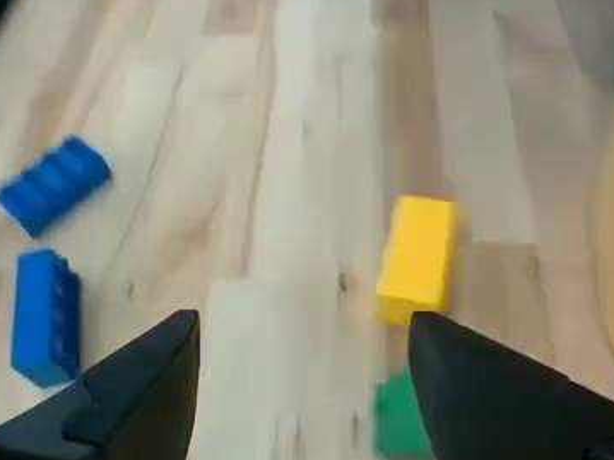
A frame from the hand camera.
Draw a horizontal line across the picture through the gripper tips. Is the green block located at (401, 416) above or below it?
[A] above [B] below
[B]
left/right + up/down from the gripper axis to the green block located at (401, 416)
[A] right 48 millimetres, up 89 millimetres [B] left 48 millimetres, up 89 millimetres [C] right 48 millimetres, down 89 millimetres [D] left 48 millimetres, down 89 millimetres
[C]
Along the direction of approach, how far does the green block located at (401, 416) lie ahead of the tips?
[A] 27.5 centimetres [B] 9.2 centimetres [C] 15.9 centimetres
[B]
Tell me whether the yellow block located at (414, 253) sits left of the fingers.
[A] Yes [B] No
[B]
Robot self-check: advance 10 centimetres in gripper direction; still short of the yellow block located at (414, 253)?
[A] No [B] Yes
[B]
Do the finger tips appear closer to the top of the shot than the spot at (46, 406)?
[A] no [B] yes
[B]
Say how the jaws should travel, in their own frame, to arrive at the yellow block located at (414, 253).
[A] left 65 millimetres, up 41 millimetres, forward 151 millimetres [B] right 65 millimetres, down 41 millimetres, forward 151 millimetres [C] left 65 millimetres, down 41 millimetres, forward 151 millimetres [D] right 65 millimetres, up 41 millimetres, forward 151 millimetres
[B]
